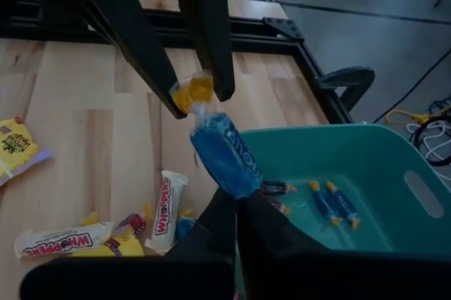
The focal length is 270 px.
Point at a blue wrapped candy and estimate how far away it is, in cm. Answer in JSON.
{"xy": [224, 156], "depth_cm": 9.1}
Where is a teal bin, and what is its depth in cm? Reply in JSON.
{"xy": [367, 150], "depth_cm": 29.1}
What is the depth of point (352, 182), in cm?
31.7
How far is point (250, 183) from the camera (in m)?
0.09
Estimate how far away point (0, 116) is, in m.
0.29
